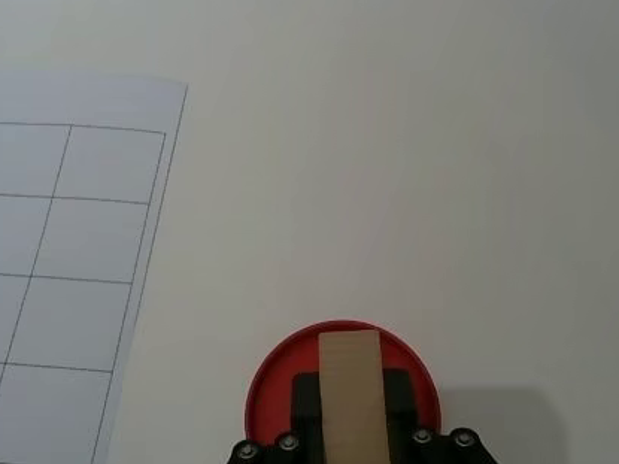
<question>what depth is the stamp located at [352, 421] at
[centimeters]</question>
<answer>16</answer>
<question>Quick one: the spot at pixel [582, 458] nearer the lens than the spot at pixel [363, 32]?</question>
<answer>Yes.</answer>
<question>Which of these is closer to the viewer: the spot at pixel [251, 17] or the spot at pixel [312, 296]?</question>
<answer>spot at pixel [312, 296]</answer>
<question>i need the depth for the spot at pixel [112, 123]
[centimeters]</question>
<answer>26</answer>
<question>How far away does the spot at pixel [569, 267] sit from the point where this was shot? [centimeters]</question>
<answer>23</answer>
